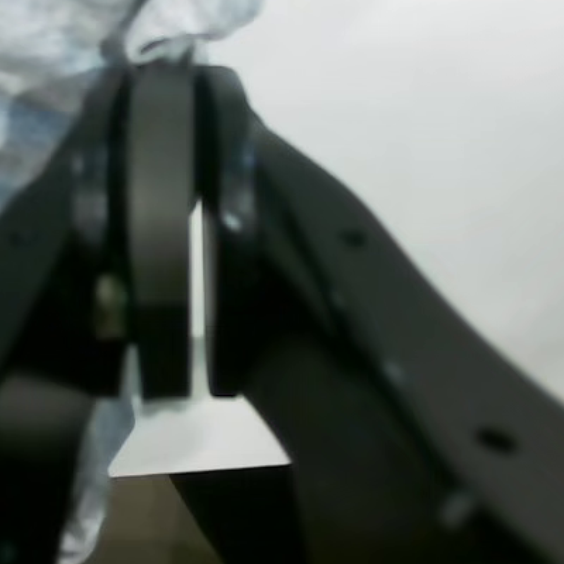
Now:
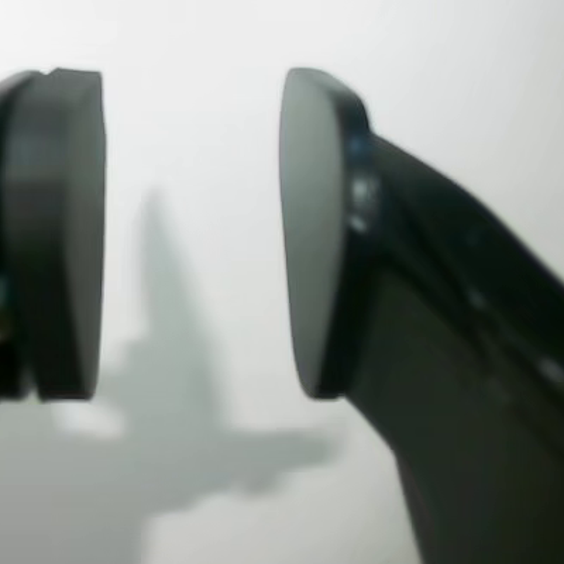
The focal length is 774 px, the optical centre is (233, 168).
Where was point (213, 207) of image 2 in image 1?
out of view
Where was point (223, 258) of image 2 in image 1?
out of view
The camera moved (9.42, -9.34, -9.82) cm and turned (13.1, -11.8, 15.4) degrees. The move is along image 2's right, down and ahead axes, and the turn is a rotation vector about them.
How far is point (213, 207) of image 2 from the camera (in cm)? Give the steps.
Same point in image 1: out of view, so can't triangulate
Depth: about 25.3 cm
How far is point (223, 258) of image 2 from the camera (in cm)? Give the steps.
Same point in image 1: out of view, so can't triangulate
Depth: about 25.6 cm
